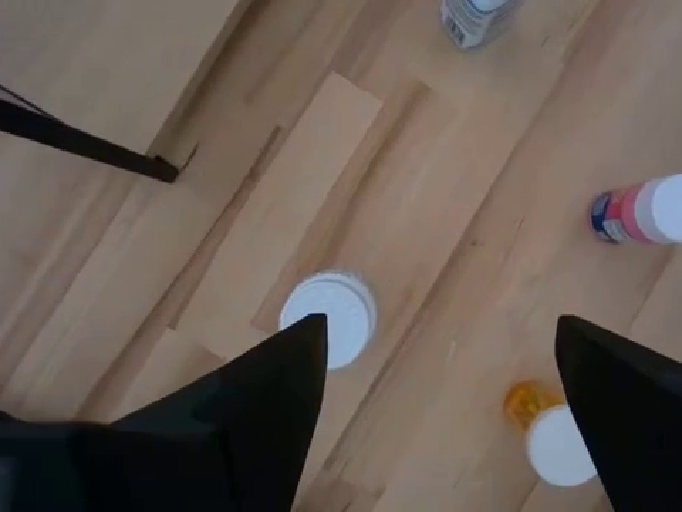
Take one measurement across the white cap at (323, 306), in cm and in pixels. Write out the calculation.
Actual size ≈ 4.3 cm
Endpoints: (298, 286), (367, 343)
Size in the image = √((367 - 298)² + (343 - 286)²) = 89 px
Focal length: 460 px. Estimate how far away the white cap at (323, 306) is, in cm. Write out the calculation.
Distance = focal length · actual size / size in the image = 460 · 4.3 / 89 = 22.2 cm
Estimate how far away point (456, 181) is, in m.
0.320
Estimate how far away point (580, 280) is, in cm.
32.8
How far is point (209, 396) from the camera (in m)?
0.066
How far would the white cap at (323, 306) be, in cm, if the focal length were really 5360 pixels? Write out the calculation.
Distance = focal length · actual size / size in the image = 5360 · 4.3 / 89 = 259.0 cm
